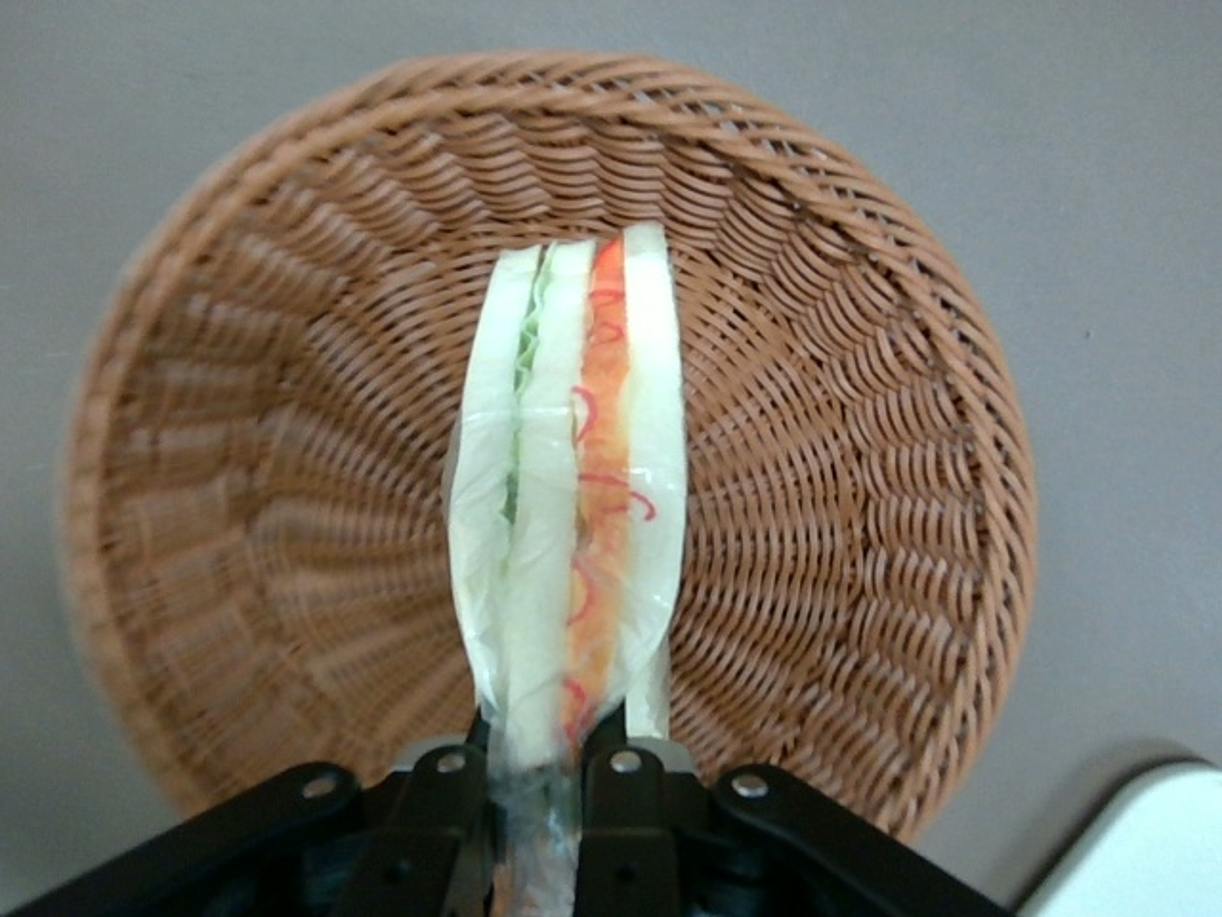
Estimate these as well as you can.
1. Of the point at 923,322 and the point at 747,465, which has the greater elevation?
the point at 923,322
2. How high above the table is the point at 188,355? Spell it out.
four centimetres
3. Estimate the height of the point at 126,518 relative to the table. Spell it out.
five centimetres
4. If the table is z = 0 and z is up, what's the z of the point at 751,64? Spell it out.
zero centimetres
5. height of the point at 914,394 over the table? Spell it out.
four centimetres
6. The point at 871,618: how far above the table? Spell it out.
two centimetres
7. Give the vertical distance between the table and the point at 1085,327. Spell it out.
zero centimetres
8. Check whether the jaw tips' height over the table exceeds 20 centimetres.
no
